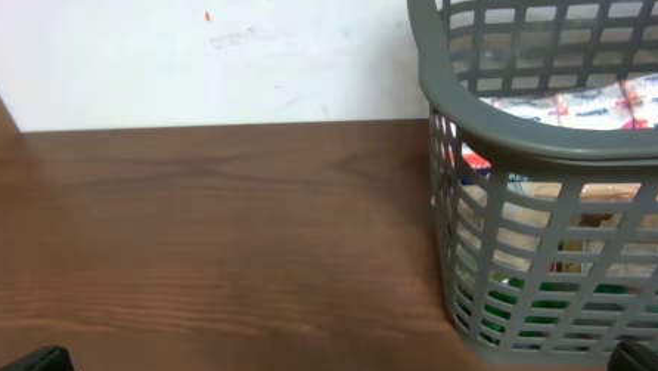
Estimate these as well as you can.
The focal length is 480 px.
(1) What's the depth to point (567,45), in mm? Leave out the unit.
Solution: 476
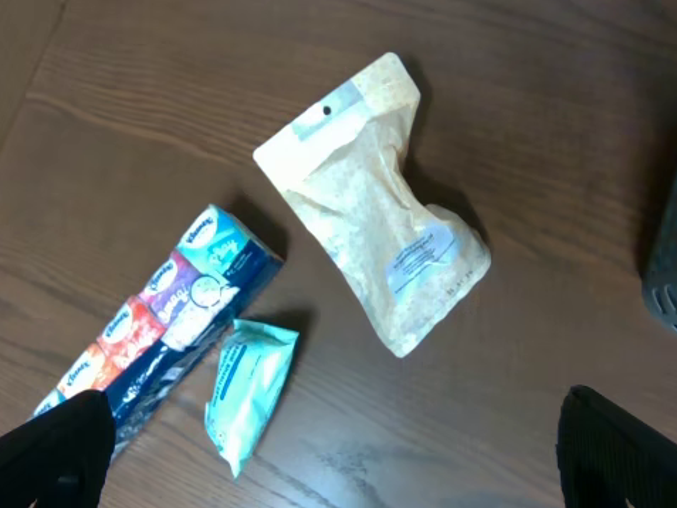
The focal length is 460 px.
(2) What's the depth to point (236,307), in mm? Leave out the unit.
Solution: 403
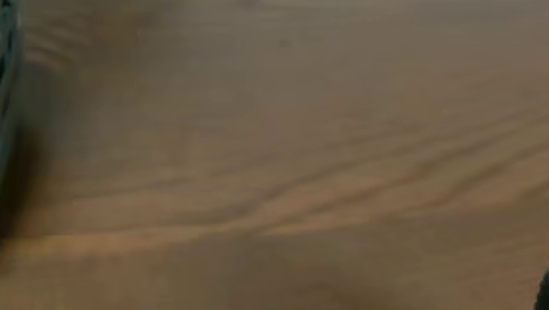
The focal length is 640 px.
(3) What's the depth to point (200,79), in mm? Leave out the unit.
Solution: 459
